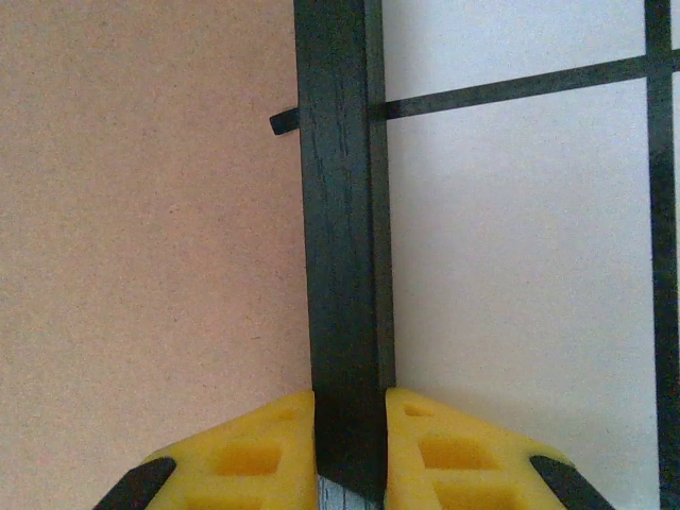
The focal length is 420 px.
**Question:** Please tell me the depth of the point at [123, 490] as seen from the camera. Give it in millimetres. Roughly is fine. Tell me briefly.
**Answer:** Close to 56 mm.

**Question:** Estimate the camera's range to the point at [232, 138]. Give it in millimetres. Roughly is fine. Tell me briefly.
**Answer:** 111 mm, roughly.

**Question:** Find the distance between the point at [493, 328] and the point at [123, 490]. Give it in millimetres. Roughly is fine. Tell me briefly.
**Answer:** That's roughly 73 mm.

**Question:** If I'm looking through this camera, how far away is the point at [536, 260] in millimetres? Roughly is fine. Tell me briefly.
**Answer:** Somewhere near 87 mm.

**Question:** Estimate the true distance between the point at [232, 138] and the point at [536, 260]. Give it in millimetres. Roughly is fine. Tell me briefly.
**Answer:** Best guess: 80 mm.

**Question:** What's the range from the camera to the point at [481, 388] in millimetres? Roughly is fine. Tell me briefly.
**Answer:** It's about 93 mm away.

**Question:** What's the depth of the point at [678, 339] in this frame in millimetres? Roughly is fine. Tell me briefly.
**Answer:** 79 mm or so.

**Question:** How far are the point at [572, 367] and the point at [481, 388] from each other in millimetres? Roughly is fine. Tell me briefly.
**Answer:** Straight line: 19 mm.

